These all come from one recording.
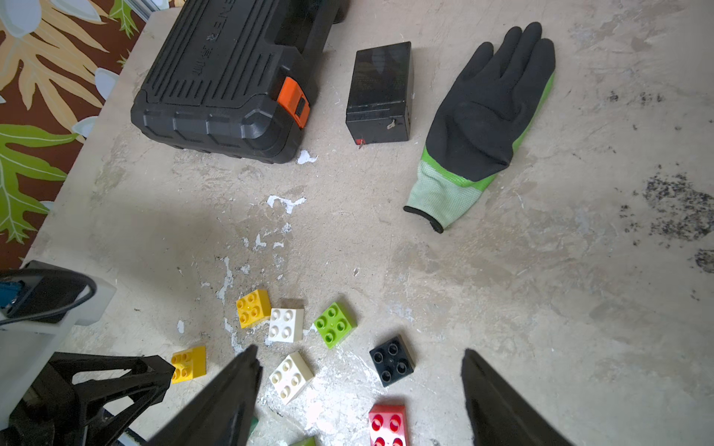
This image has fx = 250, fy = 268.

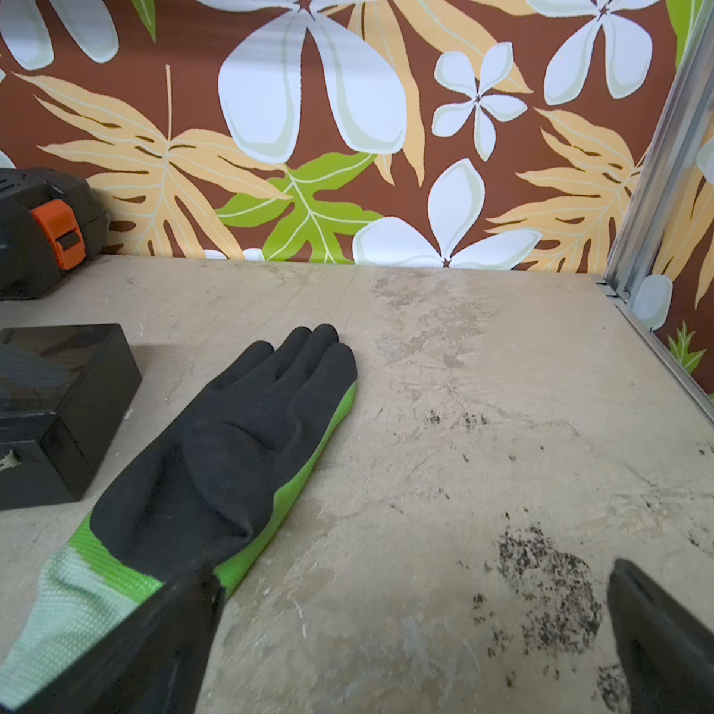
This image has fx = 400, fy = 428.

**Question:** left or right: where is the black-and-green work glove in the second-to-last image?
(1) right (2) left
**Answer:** 1

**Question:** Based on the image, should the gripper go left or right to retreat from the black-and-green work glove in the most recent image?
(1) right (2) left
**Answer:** 1

